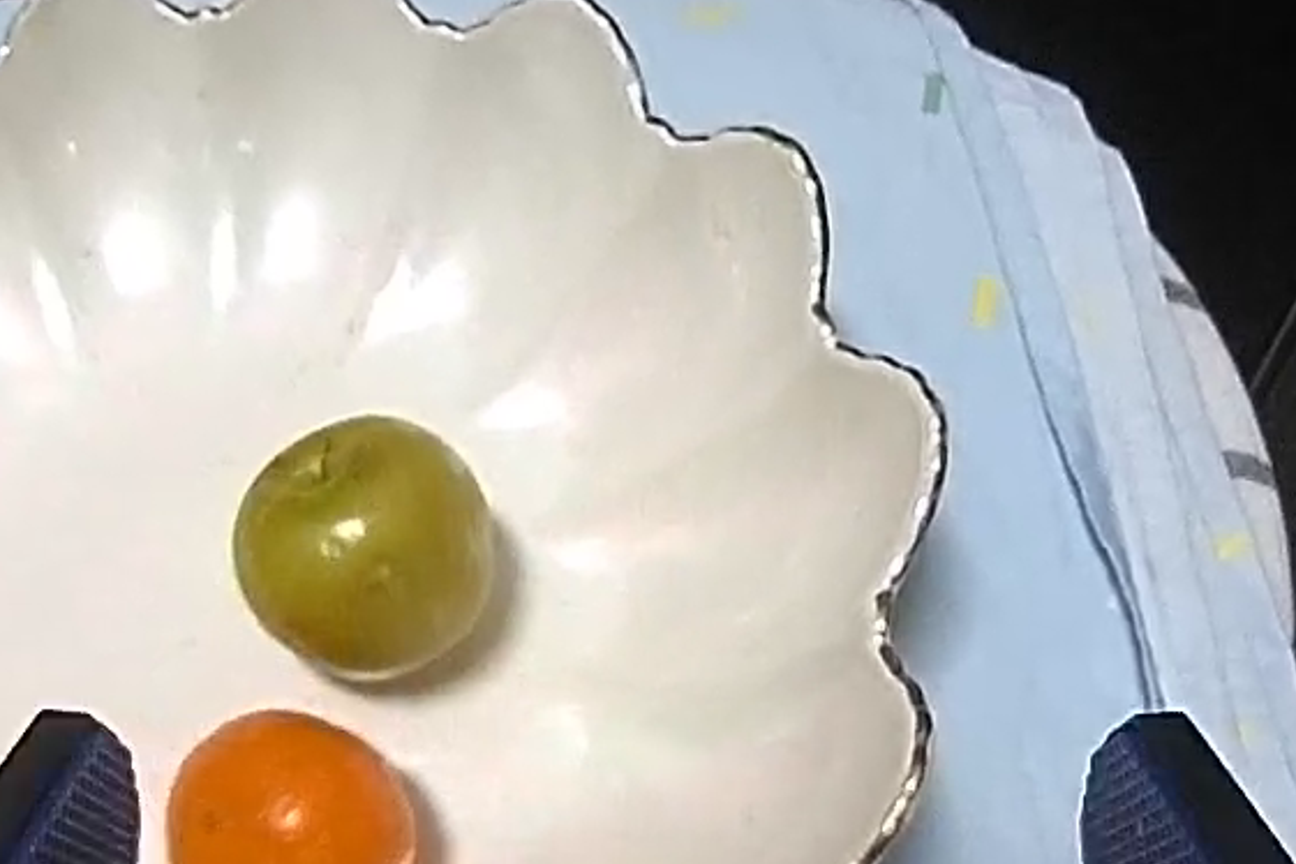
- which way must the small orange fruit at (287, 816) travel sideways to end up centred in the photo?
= right
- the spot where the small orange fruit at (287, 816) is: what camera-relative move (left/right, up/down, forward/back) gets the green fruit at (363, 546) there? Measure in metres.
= left: 0.010, down: 0.042 and back: 0.024
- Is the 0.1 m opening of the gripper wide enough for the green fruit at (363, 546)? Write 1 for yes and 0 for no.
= 1
